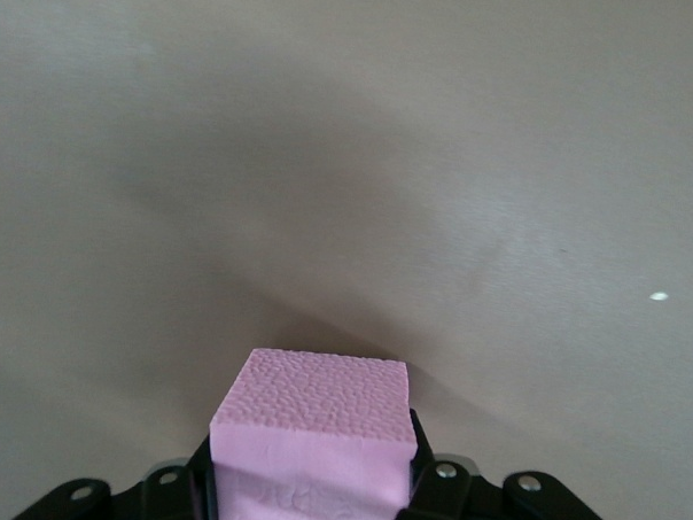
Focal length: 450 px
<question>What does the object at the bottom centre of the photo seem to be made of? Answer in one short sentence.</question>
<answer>It seems to be made of foam.</answer>
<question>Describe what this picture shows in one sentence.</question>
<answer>A pink block with a textured face is held between the black fingers of a gripper, in front of a plain greyish-beige surface with soft shadows.</answer>
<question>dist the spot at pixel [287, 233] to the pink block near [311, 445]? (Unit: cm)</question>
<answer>8.0</answer>
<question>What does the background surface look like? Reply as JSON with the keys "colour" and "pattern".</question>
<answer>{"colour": "greyish beige", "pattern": "plain"}</answer>
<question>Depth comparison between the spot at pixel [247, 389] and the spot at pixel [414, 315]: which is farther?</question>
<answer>spot at pixel [414, 315]</answer>
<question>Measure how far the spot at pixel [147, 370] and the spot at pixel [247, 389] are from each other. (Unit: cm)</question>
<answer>6.7</answer>
